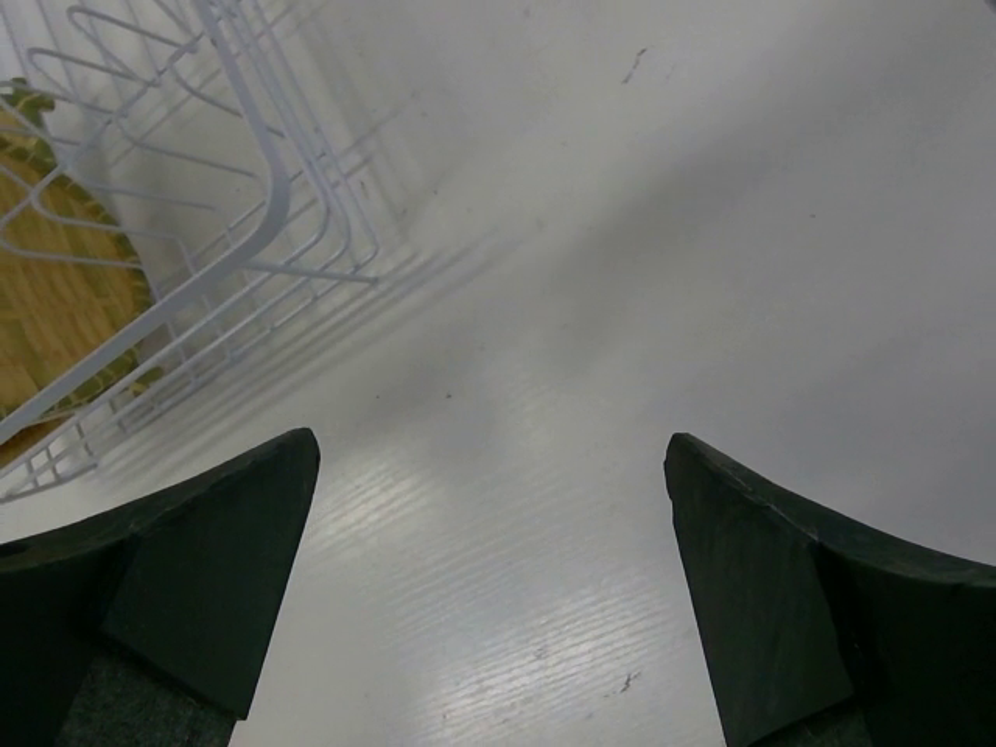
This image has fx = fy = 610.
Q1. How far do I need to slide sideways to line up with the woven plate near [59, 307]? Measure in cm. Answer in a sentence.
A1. Measured left/right from the fingertips, the woven plate near [59, 307] sits 23 centimetres left.

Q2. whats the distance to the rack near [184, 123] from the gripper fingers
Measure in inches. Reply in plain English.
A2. Straight-line range from the fingertips to the rack near [184, 123]: 13 inches.

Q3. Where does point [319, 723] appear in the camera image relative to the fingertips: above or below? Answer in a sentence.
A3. Point [319, 723] appears below the fingertips in the camera image.

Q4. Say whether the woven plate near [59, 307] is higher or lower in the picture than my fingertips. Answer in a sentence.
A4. In the picture, the woven plate near [59, 307] appears higher than the fingertips.

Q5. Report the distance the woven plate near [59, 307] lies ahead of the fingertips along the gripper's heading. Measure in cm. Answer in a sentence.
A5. Along the tool axis, the woven plate near [59, 307] sits beyond the tool tip by 14 centimetres.

